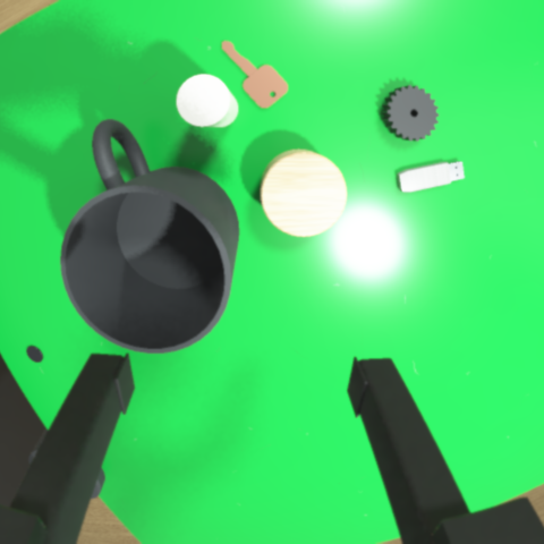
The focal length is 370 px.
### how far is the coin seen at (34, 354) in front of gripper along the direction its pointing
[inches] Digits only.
5.7

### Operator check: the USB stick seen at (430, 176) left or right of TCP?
right

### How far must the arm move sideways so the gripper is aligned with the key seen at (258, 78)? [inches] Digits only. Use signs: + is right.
0.4

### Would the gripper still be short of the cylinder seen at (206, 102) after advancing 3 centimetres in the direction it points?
yep

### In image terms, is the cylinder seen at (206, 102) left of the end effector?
yep

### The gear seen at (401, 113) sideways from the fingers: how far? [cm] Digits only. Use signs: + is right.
9.9

